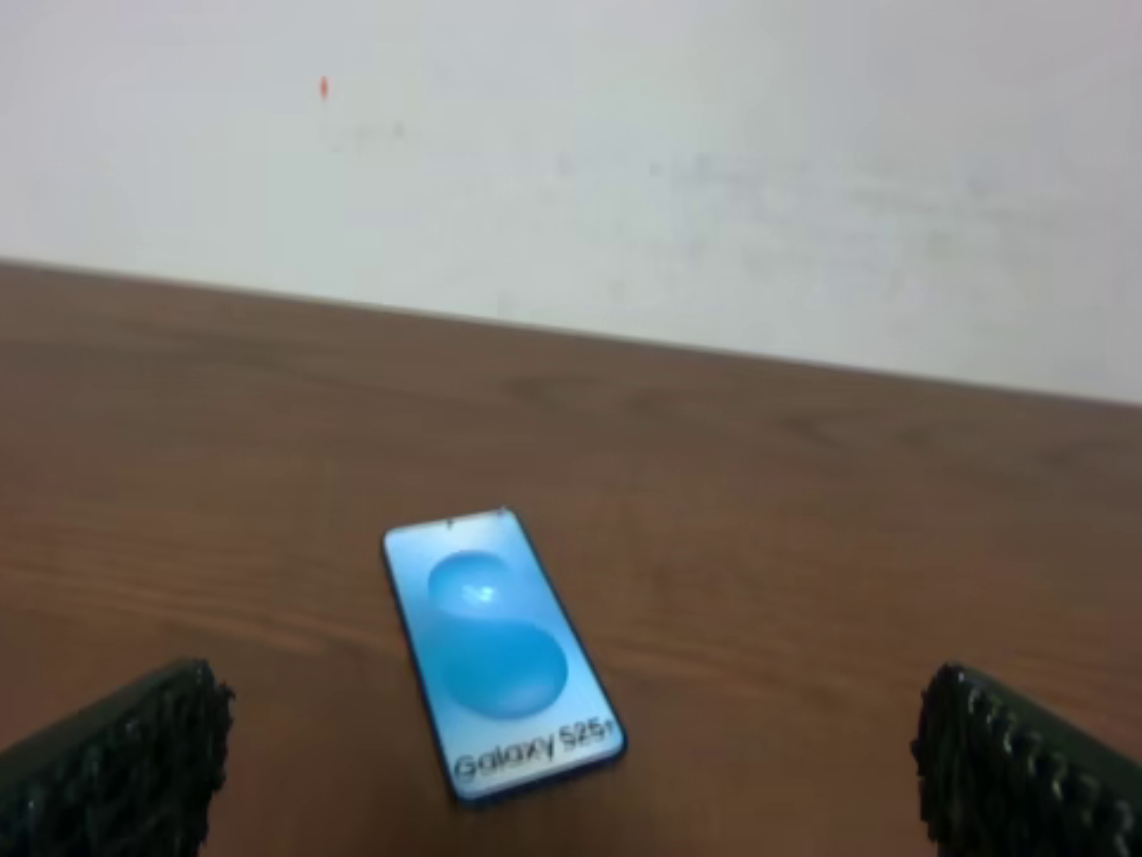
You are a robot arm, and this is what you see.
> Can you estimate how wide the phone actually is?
approximately 72 millimeters
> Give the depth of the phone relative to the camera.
approximately 325 millimeters
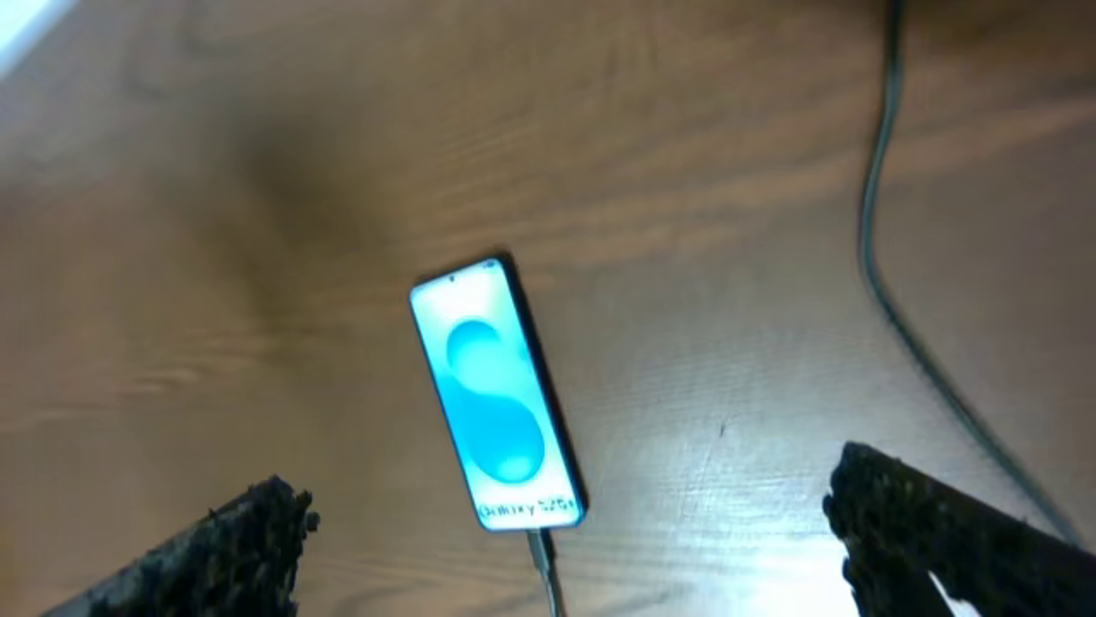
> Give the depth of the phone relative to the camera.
approximately 324 millimeters
